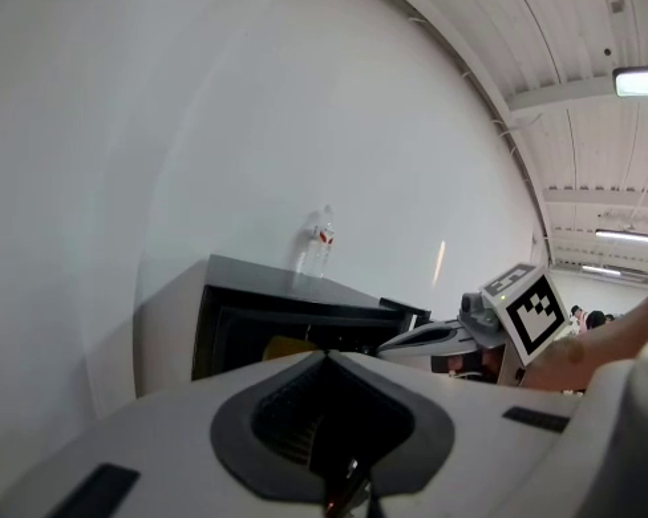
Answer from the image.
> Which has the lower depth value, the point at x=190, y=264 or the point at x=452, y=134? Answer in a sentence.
It's the point at x=190, y=264.
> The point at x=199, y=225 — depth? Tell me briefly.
Roughly 482mm.
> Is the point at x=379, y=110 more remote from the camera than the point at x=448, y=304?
no
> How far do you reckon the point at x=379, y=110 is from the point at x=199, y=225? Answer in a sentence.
It's about 808mm.
